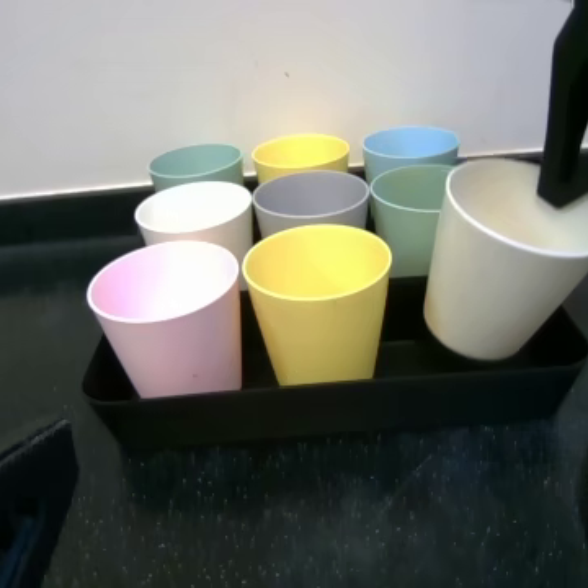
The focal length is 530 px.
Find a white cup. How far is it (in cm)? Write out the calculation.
Location: (505, 260)
Edge pixels: (434, 247), (583, 277)
Apparent size = sqrt((583 - 434)^2 + (277 - 247)^2) = 152 px
Actual size ≈ 6.7 cm
Depth = focal length * actual size / apparent size = 530 * 6.7 / 152 = 23.4 cm
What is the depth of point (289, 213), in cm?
37.5
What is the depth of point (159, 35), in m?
0.430
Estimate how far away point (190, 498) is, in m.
0.260
